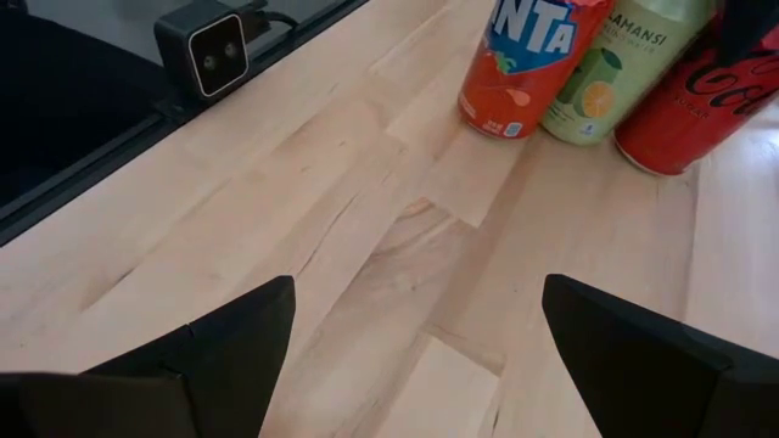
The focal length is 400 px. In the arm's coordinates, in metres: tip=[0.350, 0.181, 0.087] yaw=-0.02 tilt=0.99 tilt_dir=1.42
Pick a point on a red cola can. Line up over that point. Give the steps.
Red cola can: at (682, 116)
Spot straight below the gripper: (368, 379)
Gap right in the image ≈ 0.209 m
Gap up in the image ≈ 0.170 m
Image right, in the arm's axes = (cos(yaw), sin(yaw)) = (cos(-0.02), sin(-0.02)) = (1.000, -0.020)
Image up, in the arm's axes = (-sin(yaw), cos(yaw)) = (0.020, 1.000)
Move = gap right * image right + gap up * image up = 0.209 * (1.000, -0.020) + 0.170 * (0.020, 1.000) = (0.212, 0.166) m
Goal = tip + move = (0.350, 0.181) + (0.212, 0.166) = (0.562, 0.347) m
Distance to move = sqrt(0.212^2 + 0.166^2) = 0.269 m
Already lined up (within 0.02 m)? 0.269 >= 0.02, so no
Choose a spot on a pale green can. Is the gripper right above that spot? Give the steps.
Pale green can: at (621, 67)
Spot straight below the gripper: (368, 379)
Gap right in the image ≈ 0.148 m
Gap up in the image ≈ 0.180 m
Image right, in the arm's axes = (cos(yaw), sin(yaw)) = (cos(-0.02), sin(-0.02)) = (1.000, -0.020)
Image up, in the arm's axes = (-sin(yaw), cos(yaw)) = (0.020, 1.000)
Move = gap right * image right + gap up * image up = 0.148 * (1.000, -0.020) + 0.180 * (0.020, 1.000) = (0.152, 0.177) m
Goal = tip + move = (0.350, 0.181) + (0.152, 0.177) = (0.502, 0.358) m
Distance to move = sqrt(0.152^2 + 0.177^2) = 0.233 m
Lined up (within 0.02 m)? 0.233 >= 0.02, so no
